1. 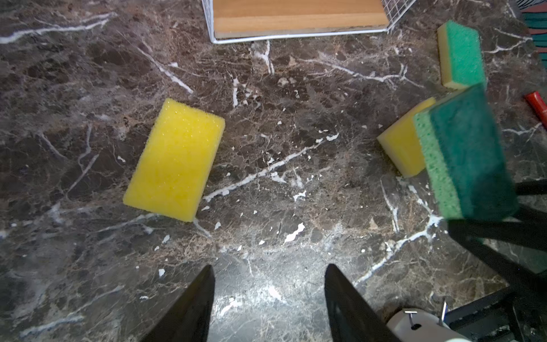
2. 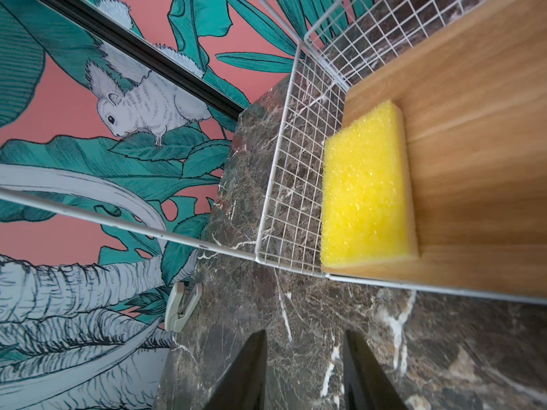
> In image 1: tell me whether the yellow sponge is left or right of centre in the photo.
left
